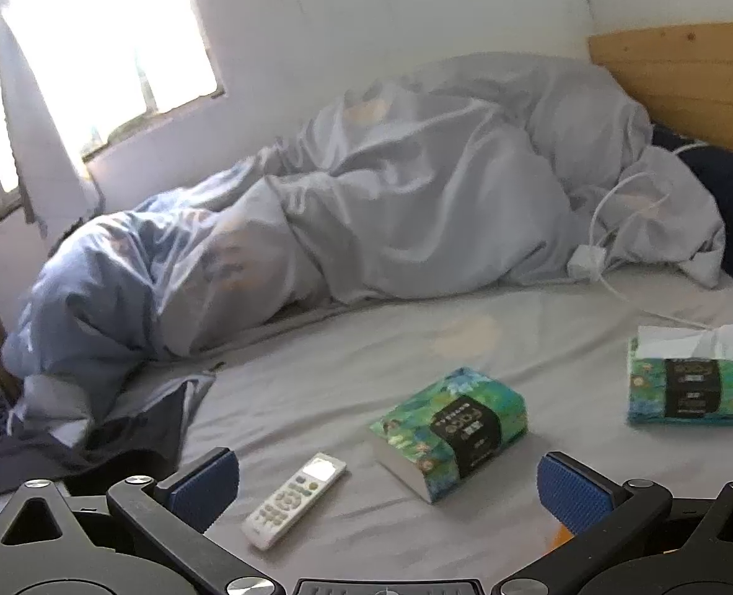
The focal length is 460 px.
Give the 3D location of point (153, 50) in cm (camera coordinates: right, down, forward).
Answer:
(-62.3, -73.5, 112.4)

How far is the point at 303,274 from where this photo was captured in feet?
2.599

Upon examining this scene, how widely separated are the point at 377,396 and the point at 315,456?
0.114m

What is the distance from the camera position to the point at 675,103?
2.798 feet

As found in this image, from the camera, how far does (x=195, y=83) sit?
1178 millimetres

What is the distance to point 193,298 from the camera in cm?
77.5

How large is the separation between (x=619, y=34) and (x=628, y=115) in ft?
1.343

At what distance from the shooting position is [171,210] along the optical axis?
99.0 cm

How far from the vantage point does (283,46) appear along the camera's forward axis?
1.092 m

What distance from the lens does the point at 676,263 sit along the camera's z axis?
59.3 cm

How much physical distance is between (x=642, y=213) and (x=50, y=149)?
1.376 m

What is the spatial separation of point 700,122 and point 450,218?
0.667 m

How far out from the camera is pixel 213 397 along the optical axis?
2.221 ft

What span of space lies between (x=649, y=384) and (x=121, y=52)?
1482mm

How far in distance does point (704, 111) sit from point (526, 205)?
0.567 m

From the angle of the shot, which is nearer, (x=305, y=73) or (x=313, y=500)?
(x=313, y=500)

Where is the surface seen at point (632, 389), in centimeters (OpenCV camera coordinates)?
(24.0, 7.9, 36.8)

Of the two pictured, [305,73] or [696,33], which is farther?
[305,73]

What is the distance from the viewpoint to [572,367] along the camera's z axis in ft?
1.600

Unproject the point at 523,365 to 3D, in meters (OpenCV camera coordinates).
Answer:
(0.184, 0.078, 0.521)

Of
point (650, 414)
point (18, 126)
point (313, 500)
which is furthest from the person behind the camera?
point (18, 126)

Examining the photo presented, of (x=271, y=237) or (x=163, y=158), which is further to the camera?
(x=163, y=158)

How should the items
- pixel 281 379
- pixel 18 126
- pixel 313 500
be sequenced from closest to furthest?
1. pixel 313 500
2. pixel 281 379
3. pixel 18 126
